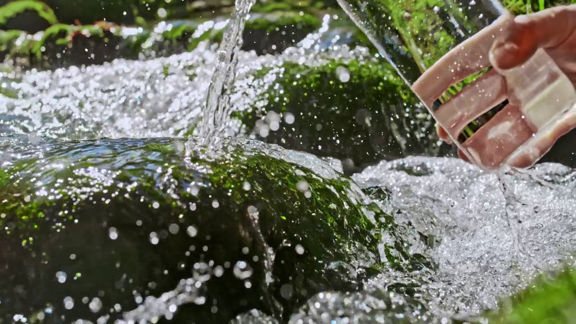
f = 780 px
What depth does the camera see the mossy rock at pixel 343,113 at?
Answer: Roughly 35.2 inches
